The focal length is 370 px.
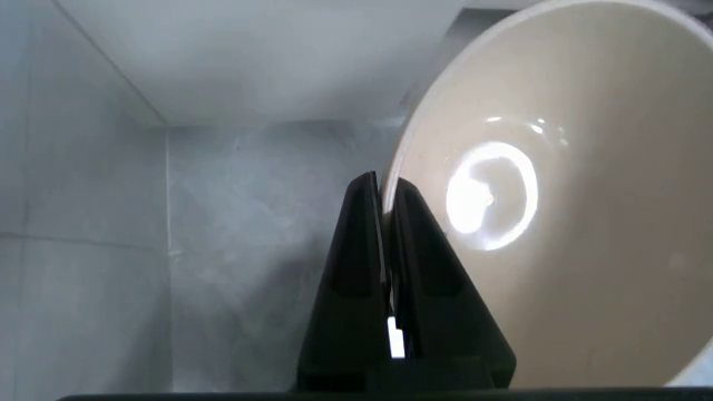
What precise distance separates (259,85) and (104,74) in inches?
7.34

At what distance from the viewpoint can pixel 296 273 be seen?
28.51 inches

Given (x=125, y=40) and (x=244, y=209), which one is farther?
(x=244, y=209)

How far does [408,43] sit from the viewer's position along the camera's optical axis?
0.463 meters

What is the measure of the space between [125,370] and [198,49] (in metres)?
0.433

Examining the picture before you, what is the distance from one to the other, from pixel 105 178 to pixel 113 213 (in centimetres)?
4.8

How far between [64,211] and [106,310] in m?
0.145

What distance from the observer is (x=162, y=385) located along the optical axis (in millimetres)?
614

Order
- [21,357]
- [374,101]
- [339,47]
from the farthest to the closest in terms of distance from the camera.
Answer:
1. [374,101]
2. [339,47]
3. [21,357]

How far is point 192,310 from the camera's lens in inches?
26.78

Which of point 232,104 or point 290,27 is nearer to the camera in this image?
point 290,27

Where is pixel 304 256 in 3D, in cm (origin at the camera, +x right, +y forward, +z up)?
(-10.3, 73.2, -10.4)

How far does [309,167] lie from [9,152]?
0.500 meters

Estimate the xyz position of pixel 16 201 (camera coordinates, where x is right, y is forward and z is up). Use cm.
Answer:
(-29.1, 30.8, 0.3)

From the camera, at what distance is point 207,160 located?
72.2 cm

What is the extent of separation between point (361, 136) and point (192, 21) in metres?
0.466

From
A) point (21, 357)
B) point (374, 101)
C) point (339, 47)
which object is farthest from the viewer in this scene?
point (374, 101)

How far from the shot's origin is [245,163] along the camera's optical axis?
29.03 inches

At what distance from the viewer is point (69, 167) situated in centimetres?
38.3

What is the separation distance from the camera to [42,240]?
337 millimetres

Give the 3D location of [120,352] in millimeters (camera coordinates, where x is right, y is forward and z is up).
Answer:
(-312, 478, -196)

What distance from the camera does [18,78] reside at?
0.317 m

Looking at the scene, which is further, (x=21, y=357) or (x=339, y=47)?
(x=339, y=47)
